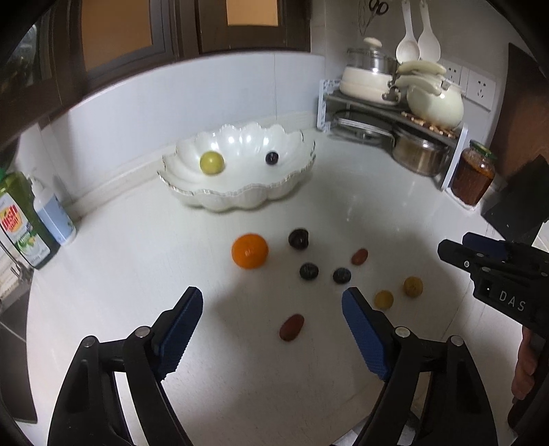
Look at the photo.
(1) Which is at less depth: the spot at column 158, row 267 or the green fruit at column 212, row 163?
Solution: the spot at column 158, row 267
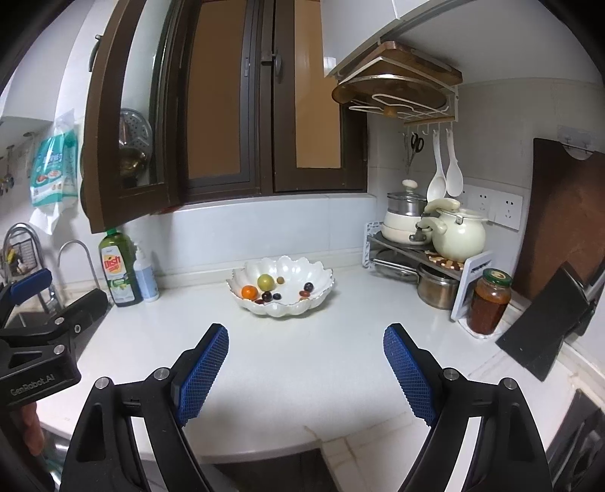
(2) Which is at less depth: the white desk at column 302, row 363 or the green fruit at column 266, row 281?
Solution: the white desk
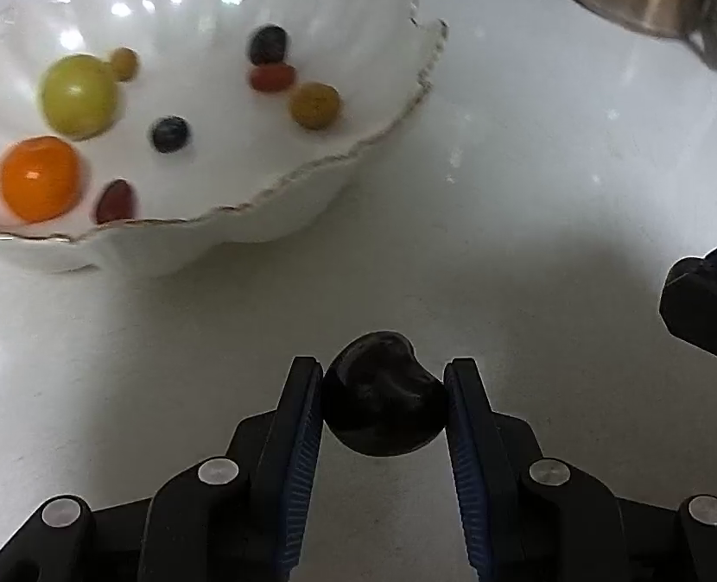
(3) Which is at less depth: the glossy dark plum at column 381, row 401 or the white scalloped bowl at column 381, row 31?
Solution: the glossy dark plum
